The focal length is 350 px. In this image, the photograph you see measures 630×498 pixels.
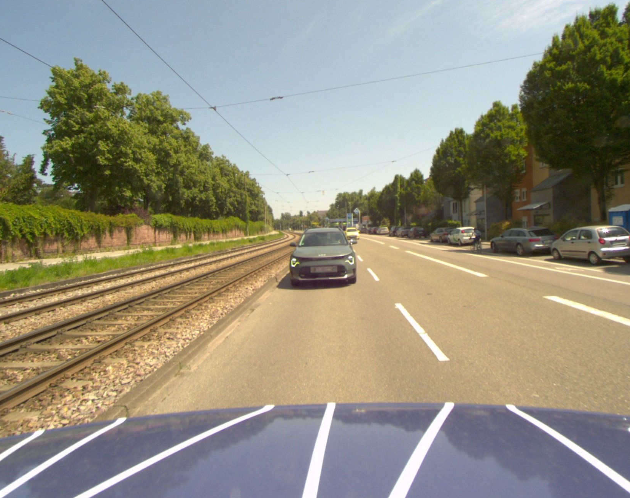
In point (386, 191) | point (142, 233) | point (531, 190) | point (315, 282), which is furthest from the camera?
point (386, 191)

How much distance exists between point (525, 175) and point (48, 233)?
34790mm

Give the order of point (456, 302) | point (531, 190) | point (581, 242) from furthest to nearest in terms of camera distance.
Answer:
1. point (531, 190)
2. point (581, 242)
3. point (456, 302)

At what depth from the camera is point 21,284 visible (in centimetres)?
1032

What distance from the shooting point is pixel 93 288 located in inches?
443

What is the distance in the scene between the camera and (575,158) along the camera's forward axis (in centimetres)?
1802

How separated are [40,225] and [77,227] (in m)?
2.71

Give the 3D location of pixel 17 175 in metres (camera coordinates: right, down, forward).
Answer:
(-23.10, -5.83, 28.18)

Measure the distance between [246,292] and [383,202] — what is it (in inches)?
2745

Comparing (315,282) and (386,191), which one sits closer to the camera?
(315,282)

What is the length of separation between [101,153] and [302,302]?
2689 centimetres

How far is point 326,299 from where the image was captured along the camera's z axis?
8239mm

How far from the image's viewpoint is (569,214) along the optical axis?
23.7m

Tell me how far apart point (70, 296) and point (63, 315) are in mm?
2752

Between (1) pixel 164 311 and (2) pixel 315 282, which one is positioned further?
(2) pixel 315 282

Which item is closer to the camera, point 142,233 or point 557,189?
point 557,189

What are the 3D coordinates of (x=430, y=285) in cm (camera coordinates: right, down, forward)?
(314, 98, 934)

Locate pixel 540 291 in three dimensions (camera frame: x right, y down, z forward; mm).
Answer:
(5391, 993, 8126)

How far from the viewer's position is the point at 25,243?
17.8 meters

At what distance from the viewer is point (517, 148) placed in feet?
92.3

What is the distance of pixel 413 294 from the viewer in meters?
8.36

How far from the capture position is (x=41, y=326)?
7.08 m

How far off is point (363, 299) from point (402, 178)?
214ft
